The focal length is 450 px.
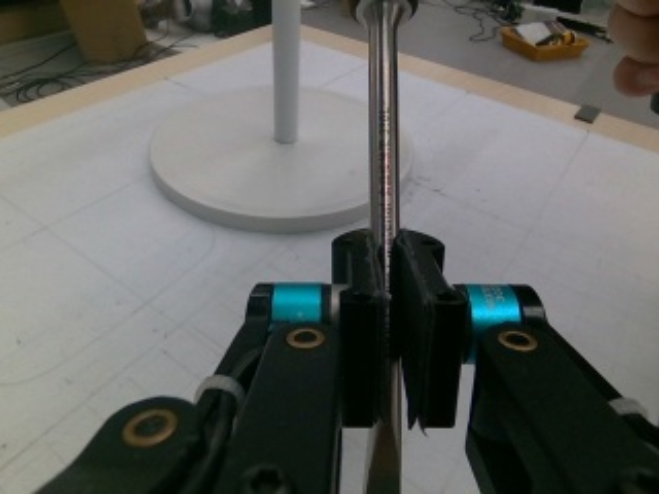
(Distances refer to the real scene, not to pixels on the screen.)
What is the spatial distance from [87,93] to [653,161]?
54.6 cm

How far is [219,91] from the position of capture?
457 mm

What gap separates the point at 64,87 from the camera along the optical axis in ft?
6.074

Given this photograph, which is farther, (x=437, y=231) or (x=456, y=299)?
(x=437, y=231)

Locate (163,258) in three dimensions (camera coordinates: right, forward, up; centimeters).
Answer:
(-10.0, 27.1, -0.7)

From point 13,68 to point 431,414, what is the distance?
2483 millimetres

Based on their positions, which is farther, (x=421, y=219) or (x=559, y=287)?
(x=421, y=219)

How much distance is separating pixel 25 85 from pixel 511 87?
2.020 m

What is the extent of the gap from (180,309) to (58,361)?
0.060m

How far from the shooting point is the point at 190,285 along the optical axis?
256 millimetres

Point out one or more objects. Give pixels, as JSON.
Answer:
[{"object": "metal shaft", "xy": [388, 155]}]

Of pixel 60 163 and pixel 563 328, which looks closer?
pixel 563 328

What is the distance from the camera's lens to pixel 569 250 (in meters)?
0.298

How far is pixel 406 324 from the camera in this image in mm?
80

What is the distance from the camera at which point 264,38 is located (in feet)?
2.024

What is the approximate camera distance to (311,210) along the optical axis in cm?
29.2

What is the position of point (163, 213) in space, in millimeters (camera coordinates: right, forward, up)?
(-112, 303, 23)

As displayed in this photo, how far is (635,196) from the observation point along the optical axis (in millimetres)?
351
